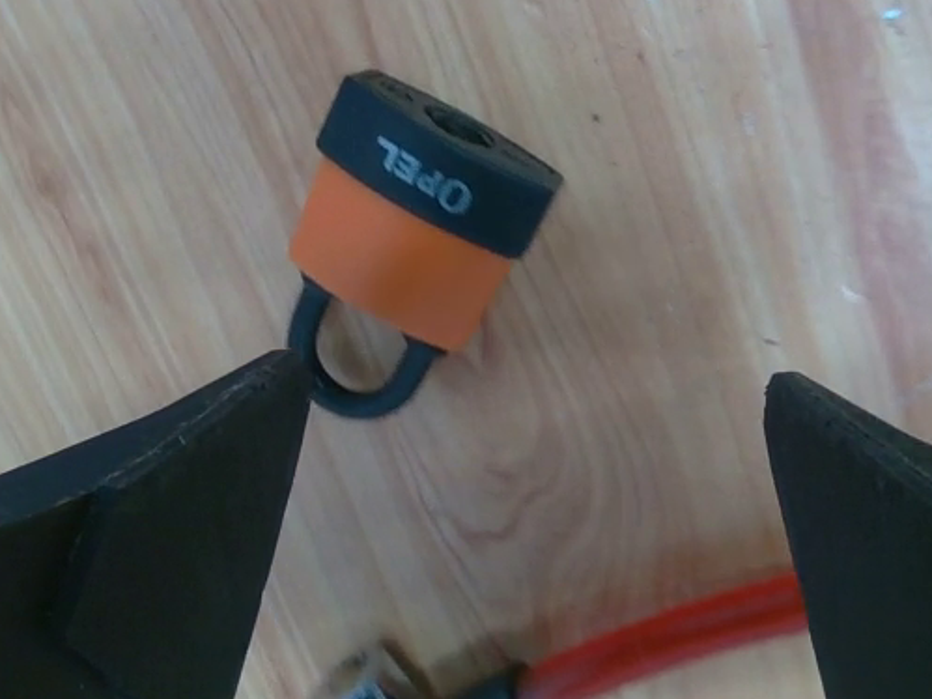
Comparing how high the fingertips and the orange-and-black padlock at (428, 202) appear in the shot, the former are lower.
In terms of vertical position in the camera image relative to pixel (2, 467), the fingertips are further up.
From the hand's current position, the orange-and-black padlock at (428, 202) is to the left.
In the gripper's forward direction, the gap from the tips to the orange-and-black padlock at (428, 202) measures 1.0 in.
